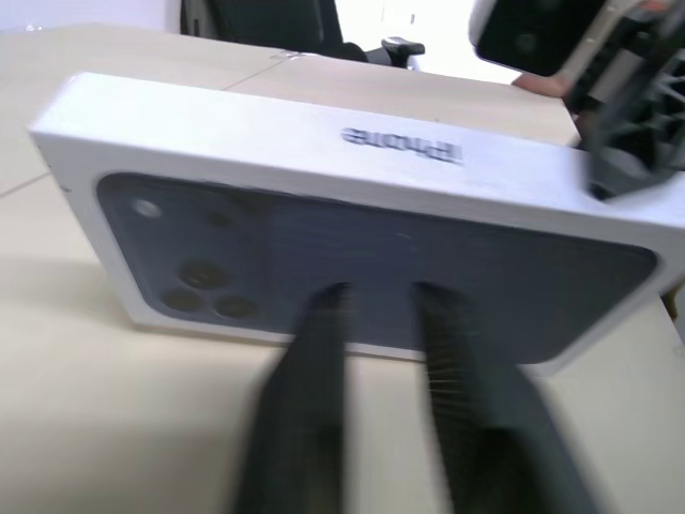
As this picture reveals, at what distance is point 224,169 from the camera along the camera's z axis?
0.099m

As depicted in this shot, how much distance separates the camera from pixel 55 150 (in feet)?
0.329

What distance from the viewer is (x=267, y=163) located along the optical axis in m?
0.097

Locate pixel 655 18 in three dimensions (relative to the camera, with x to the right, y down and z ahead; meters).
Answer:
(0.101, -0.078, 0.136)

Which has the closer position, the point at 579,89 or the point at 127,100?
the point at 127,100

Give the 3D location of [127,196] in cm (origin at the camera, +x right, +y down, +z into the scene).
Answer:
(-5.7, -1.6, 11.0)

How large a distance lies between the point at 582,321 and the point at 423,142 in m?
0.083

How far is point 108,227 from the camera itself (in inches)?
4.78

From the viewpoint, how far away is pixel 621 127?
112 millimetres

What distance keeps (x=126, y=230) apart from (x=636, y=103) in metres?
0.146

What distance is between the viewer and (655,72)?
0.114m

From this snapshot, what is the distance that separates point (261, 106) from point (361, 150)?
0.029 metres

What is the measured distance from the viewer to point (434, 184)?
0.099m

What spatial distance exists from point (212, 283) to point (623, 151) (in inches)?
4.95

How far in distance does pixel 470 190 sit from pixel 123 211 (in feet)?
0.299

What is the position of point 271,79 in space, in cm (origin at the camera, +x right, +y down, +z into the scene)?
(-9.4, -23.1, 54.2)

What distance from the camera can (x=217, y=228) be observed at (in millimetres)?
114

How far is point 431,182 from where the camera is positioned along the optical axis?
9.9 centimetres

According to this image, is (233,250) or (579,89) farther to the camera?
(579,89)

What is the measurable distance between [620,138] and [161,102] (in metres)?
0.120
